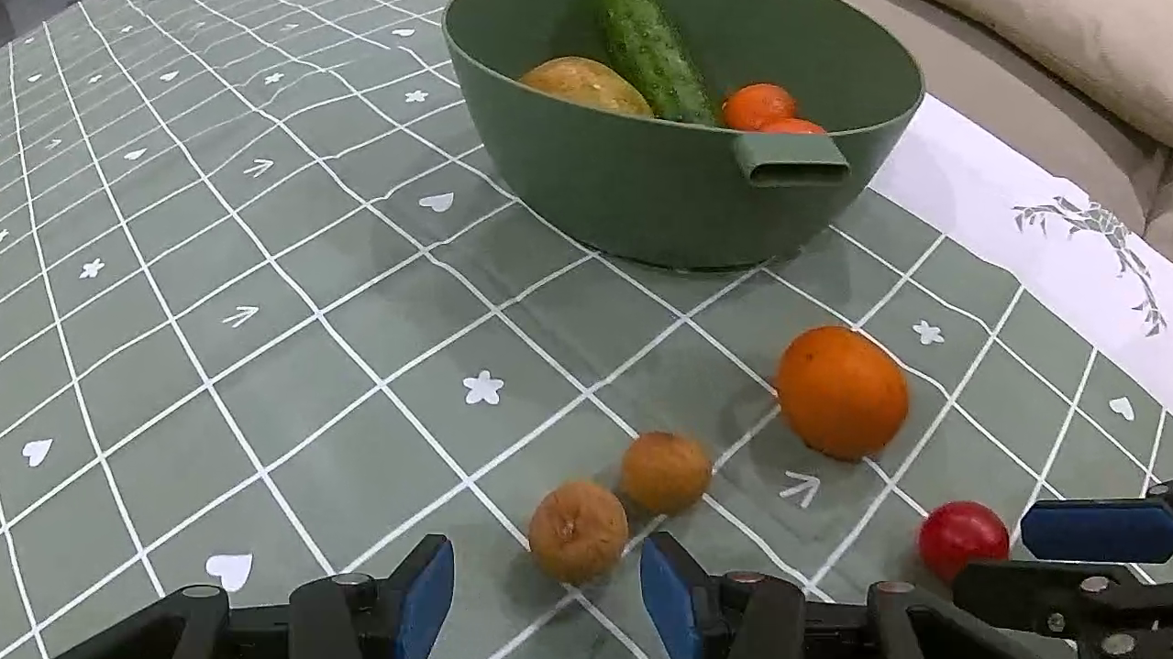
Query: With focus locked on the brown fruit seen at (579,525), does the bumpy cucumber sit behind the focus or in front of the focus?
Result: Behind the focus.
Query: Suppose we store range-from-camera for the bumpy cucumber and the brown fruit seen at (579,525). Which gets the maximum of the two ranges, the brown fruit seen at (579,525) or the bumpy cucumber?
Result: The bumpy cucumber.
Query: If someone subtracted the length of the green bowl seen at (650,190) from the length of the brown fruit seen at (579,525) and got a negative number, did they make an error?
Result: No.
